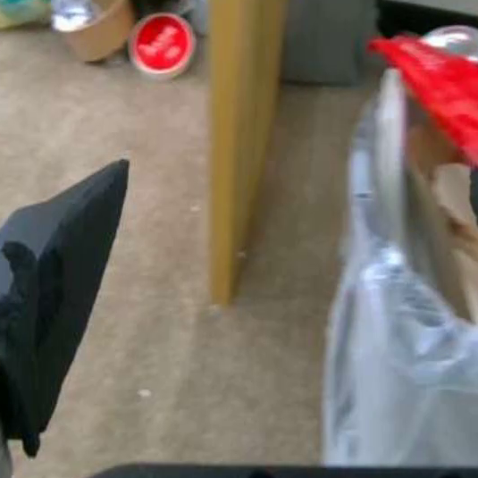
I'm curious how wide the red cup seen at (163, 45) is.
a) 12.0 inches b) 5.3 inches c) 7.9 inches
b)

Depth check: which is nearer the camera, the red cup seen at (163, 45) or the bagged bin seen at (409, 379)?
a) the red cup b) the bagged bin
b)

In the actual world, the red cup seen at (163, 45) is how far from the bagged bin seen at (409, 379)?
a) 31.3 inches b) 14.8 inches c) 7.0 inches
a)

Quick one: depth of the brown cup seen at (101, 25)?
a) 17.5 inches b) 35.0 inches c) 8.8 inches
b)

